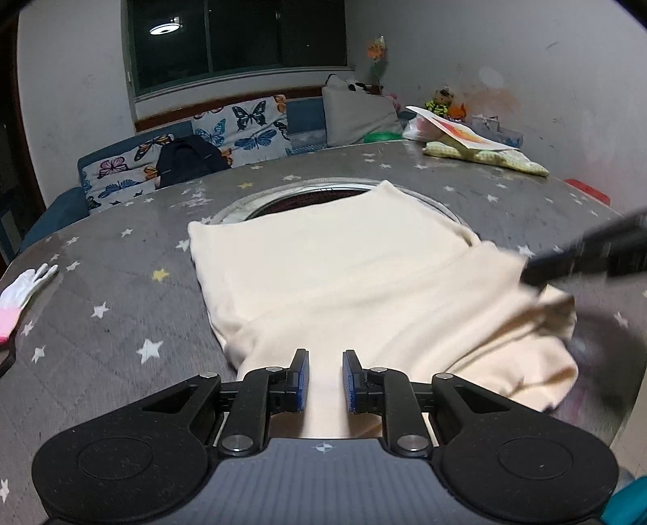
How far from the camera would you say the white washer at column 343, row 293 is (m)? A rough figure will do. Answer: not in frame
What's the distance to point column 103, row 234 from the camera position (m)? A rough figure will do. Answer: 0.37 metres
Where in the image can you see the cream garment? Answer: column 344, row 267
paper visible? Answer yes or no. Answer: yes
